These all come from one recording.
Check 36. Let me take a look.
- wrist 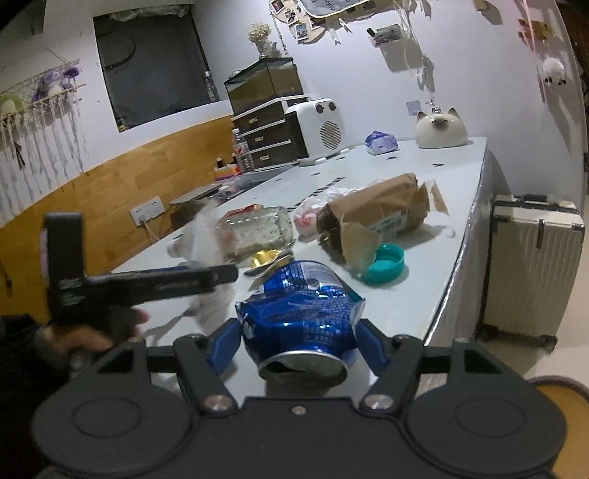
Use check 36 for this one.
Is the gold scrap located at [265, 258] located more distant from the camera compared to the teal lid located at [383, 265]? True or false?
True.

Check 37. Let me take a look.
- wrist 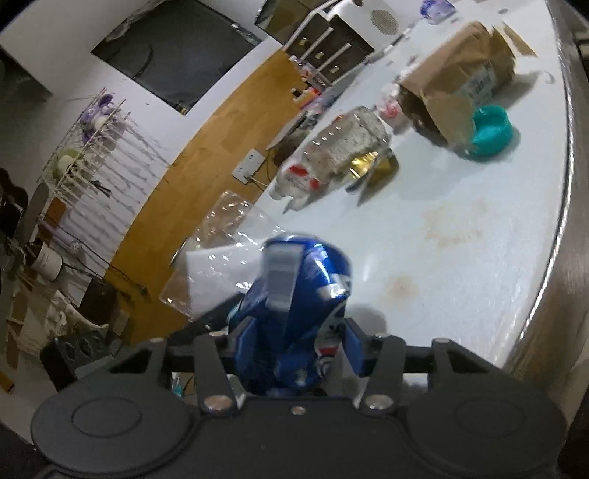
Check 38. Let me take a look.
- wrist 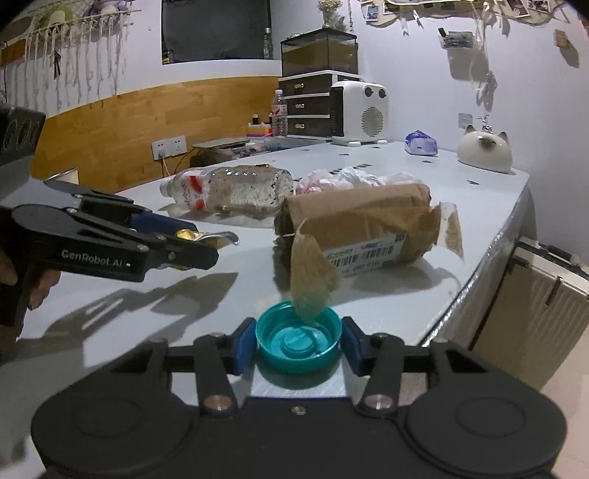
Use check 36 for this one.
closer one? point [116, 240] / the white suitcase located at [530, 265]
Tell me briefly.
Going with the white suitcase located at [530, 265].

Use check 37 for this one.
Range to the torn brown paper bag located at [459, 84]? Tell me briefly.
Close to 17.4 cm.

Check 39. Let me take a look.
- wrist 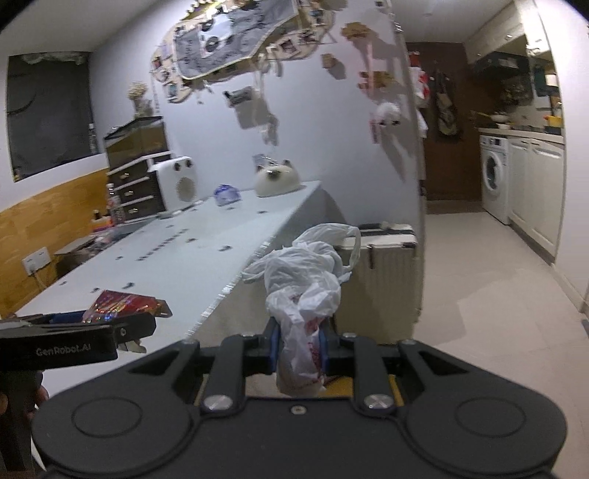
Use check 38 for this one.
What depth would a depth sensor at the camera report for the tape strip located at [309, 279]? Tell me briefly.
The tape strip located at [309, 279] sits about 15.0 cm away.

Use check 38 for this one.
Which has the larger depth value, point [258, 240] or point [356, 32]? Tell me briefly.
I'd go with point [356, 32].

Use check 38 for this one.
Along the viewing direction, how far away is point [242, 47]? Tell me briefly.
Close to 116.2 cm.

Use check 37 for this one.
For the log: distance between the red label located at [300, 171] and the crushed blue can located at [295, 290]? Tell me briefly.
Roughly 28.9 cm.

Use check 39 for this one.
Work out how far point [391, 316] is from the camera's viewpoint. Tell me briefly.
That's 105.6 cm.

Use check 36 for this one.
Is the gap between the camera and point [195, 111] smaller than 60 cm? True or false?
False.

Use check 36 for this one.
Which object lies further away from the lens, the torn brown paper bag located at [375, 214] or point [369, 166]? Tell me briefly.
Point [369, 166] is deeper.

